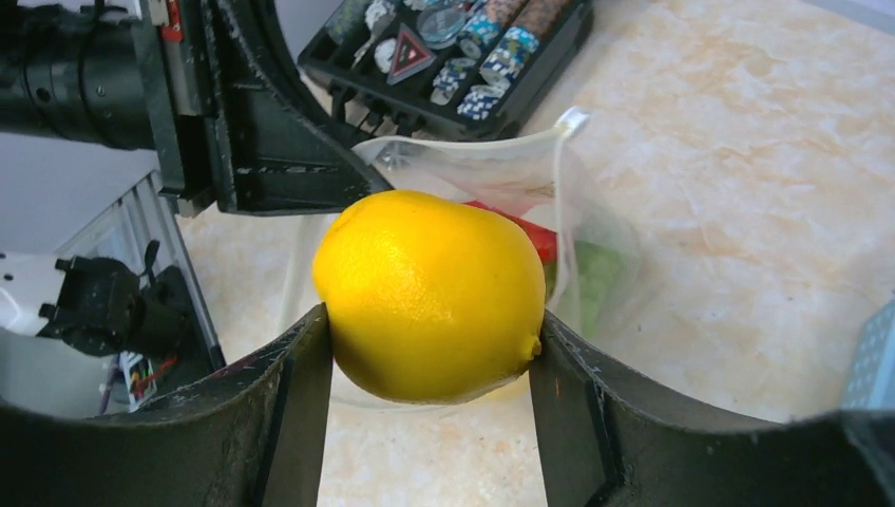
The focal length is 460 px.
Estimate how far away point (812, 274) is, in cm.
34.8
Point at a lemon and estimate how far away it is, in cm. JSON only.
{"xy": [430, 269], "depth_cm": 11.7}
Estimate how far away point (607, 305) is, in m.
0.392
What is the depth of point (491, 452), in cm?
37.9
